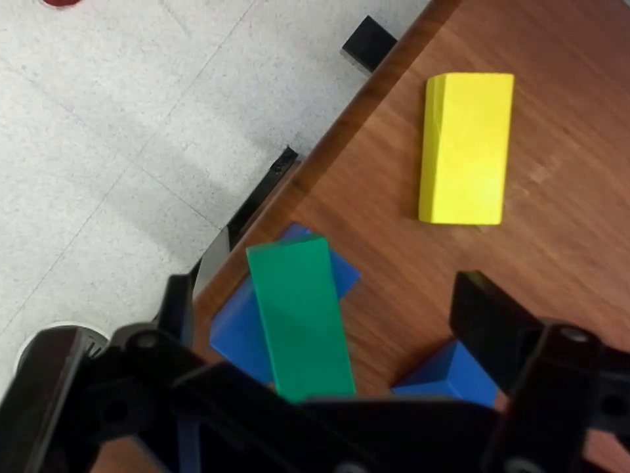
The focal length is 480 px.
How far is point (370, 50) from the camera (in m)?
0.923
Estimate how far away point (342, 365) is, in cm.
16.8
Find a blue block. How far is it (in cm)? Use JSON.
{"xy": [238, 339], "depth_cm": 18.7}
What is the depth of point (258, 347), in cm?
18.7
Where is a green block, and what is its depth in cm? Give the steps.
Pixel: (287, 263)
Edge pixels: (263, 328), (339, 313)
Apparent size = √((339 − 263)² + (328 − 313)²) = 77 px
Physical size ≈ 2.7 cm
Distance = focal length × physical size ÷ apparent size = 480 × 2.7 ÷ 77 = 16.8 cm
